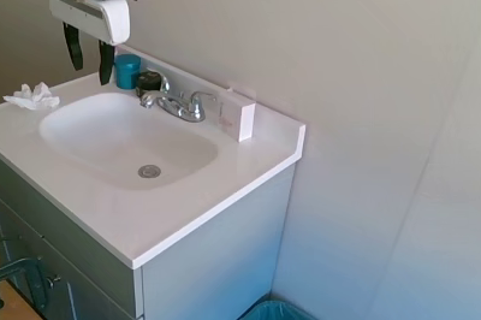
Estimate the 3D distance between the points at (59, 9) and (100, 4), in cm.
14.7
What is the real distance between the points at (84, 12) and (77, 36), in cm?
9.1
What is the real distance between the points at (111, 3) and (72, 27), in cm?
15.1
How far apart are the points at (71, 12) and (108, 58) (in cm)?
10.5
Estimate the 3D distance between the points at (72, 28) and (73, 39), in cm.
2.1
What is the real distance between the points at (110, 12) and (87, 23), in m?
0.080
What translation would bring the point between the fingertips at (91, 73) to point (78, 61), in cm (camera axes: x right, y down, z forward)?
-3.0, -2.7, 1.3
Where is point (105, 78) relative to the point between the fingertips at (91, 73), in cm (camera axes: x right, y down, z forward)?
3.3, 1.6, -3.3
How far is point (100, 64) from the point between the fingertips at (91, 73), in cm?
6.1
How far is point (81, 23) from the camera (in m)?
0.851
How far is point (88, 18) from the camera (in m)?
0.830
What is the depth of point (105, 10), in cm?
77.7
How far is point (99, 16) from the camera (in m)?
0.806
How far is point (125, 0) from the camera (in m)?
0.797
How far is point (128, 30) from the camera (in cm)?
81.7
